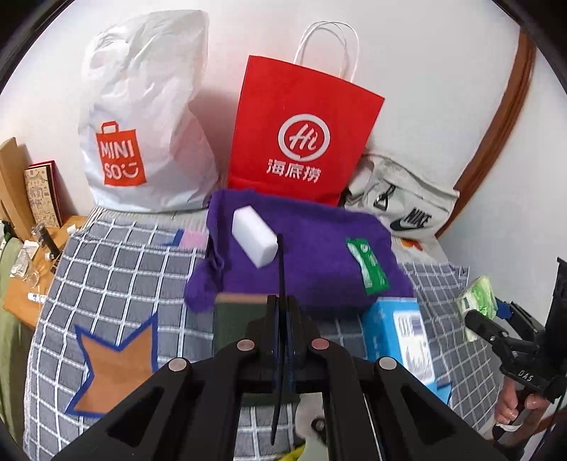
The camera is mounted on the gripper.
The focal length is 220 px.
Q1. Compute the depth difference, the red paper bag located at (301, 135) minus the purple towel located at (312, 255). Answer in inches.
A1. -2.0 in

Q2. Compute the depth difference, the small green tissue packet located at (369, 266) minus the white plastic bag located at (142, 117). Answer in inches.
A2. 7.6 in

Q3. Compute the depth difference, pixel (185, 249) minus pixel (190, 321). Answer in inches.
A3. 2.7 in

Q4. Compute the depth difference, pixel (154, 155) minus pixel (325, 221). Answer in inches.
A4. -7.7 in

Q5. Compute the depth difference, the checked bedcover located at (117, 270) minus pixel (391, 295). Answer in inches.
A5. -3.6 in

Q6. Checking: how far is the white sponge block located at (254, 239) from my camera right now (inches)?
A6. 11.8 in

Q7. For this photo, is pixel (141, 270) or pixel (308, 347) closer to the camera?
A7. pixel (308, 347)

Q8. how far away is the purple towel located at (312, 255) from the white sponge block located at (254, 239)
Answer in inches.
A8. 4.6 in

